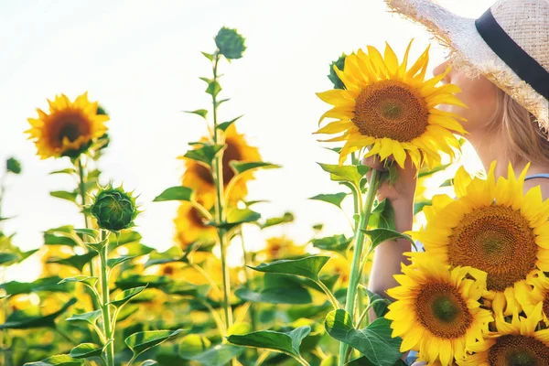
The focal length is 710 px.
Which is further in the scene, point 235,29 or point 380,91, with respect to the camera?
point 235,29

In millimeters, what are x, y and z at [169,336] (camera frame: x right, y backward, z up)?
(-202, -1374, -296)

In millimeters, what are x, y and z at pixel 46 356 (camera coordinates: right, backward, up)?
(-774, -2416, -588)

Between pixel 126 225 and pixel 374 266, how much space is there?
55cm

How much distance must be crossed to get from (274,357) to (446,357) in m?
0.92

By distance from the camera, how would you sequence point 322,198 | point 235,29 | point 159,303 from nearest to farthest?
point 322,198
point 235,29
point 159,303

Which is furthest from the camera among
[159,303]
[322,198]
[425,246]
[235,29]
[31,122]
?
[159,303]

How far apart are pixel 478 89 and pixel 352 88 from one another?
44 cm

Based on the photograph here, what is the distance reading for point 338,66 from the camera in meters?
1.55

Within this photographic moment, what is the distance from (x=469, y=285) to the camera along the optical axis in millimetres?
1108

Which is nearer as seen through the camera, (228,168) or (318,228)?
(228,168)

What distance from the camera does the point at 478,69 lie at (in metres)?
1.42

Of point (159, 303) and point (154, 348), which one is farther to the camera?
point (159, 303)

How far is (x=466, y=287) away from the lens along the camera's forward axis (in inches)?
43.7

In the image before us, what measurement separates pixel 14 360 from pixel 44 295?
288 millimetres

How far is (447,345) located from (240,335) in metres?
0.37

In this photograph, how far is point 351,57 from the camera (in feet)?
4.14

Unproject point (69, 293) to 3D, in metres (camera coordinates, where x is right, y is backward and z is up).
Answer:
(-0.62, -2.15, -0.33)

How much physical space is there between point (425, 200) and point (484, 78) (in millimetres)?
497

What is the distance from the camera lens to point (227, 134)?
8.04ft

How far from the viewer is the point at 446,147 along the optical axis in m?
1.25

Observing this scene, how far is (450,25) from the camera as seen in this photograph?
4.81 ft

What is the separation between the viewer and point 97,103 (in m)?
2.39
